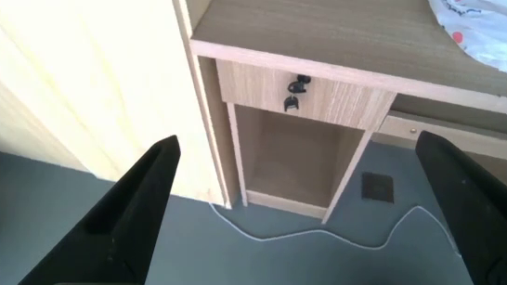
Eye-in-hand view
At its longest, the keyed drawer @ (339, 103) measures roughly 28 centimeters.
From the viewpoint of this photo, the keyed drawer @ (339, 103) is 51 centimeters away.
